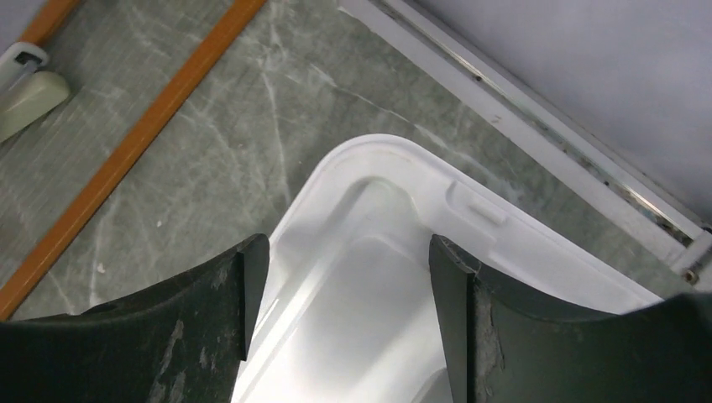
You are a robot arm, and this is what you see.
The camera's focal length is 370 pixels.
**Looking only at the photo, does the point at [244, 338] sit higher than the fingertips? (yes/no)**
no

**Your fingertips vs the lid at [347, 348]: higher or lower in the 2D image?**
higher

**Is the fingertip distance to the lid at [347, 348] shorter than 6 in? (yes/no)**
yes

